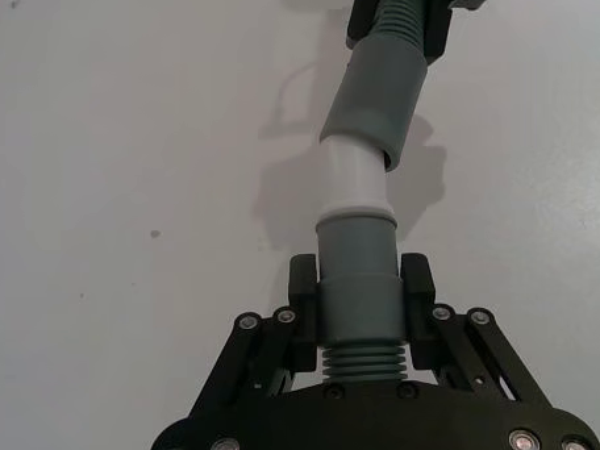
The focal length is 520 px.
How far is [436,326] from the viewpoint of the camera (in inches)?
5.75

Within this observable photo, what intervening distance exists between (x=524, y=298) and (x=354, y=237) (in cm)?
11.5

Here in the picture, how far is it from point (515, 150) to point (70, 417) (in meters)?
0.275

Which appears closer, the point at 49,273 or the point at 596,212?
the point at 596,212

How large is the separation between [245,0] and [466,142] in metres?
0.216

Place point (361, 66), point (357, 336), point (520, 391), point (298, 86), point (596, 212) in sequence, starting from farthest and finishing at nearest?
point (298, 86)
point (596, 212)
point (361, 66)
point (357, 336)
point (520, 391)

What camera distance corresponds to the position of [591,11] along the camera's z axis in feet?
0.928

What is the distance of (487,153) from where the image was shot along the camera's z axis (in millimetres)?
268

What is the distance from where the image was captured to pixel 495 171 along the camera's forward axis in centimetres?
26.2

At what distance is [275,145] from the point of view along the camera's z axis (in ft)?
1.061

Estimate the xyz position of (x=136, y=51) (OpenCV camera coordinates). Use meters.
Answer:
(-0.126, -0.134, 0.407)

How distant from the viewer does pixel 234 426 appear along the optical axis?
0.112 metres

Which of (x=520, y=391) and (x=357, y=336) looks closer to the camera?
(x=520, y=391)

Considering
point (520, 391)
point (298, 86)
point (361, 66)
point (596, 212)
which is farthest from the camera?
point (298, 86)

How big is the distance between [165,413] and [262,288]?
0.078 meters

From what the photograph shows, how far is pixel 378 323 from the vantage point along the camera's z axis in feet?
0.494

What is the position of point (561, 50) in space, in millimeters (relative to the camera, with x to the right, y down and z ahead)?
(149, -99, 279)

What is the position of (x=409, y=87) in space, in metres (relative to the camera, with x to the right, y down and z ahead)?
(0.038, -0.048, 0.176)

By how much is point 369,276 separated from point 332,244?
0.052 ft

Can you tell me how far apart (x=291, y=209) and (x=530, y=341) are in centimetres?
14.4

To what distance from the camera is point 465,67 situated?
295mm

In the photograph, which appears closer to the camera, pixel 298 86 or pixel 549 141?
pixel 549 141

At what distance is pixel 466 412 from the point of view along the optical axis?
11.0cm
